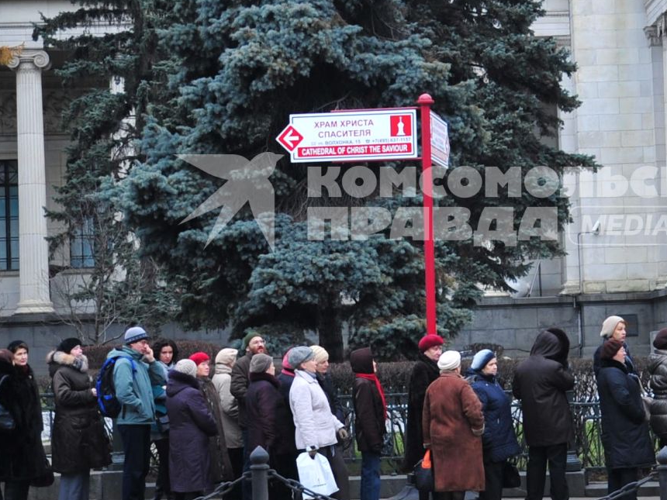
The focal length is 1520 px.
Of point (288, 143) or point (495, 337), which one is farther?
point (495, 337)

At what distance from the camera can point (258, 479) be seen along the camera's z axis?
11.3 m

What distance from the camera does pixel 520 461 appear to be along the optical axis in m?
17.2

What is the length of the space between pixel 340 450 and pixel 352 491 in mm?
935

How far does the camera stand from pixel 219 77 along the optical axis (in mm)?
20105

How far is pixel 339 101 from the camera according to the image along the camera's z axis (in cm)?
2038

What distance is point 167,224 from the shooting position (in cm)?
2028

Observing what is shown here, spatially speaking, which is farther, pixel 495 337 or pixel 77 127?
pixel 495 337

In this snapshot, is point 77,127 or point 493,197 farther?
point 77,127

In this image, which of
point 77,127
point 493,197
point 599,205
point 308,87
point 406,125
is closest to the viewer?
point 406,125

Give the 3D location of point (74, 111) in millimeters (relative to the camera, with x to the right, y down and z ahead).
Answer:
(-5681, -3061, 33964)

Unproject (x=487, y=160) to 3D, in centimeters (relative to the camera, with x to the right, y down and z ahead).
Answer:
(255, -149, 2504)

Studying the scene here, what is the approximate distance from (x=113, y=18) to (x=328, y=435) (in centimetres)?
2101

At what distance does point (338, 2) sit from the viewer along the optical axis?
2108cm

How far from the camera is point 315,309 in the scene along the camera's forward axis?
20.3m

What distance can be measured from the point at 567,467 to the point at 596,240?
2518 cm

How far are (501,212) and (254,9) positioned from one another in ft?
23.5

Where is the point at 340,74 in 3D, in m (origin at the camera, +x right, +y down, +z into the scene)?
(0.09, -2.38, 20.54)

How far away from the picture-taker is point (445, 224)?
23609mm

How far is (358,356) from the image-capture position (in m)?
14.2

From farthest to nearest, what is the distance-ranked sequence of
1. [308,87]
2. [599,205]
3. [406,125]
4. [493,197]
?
[599,205] > [493,197] > [308,87] > [406,125]

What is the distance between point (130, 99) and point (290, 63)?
11135 millimetres

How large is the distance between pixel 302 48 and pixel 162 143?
237 cm
